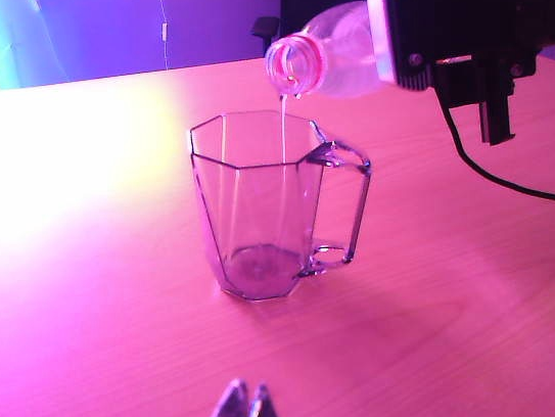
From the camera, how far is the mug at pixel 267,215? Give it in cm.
26.5 centimeters
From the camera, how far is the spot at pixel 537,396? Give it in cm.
24.5 centimeters
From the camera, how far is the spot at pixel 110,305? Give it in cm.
30.6 centimeters
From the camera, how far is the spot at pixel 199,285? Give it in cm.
32.0 centimeters
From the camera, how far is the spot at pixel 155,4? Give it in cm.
181.9 centimeters
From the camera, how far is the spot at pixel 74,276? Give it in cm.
32.9 centimeters
